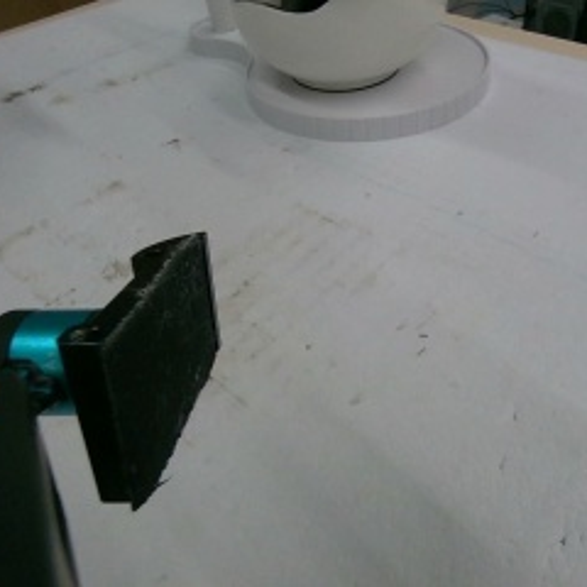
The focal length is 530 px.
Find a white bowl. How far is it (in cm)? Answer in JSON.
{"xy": [343, 45], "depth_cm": 29.4}
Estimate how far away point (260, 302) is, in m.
0.229
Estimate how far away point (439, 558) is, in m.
0.153
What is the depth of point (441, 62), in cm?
35.6
